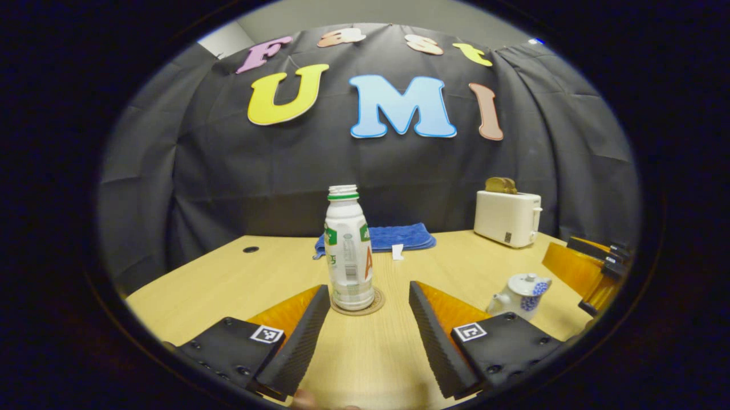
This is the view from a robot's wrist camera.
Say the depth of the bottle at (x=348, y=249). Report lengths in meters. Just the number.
0.209
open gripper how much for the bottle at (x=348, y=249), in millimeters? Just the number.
57
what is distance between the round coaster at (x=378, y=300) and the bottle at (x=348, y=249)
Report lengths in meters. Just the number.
0.131
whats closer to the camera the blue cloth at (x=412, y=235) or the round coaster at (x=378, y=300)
round coaster
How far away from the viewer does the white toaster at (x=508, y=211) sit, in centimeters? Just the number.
41.5
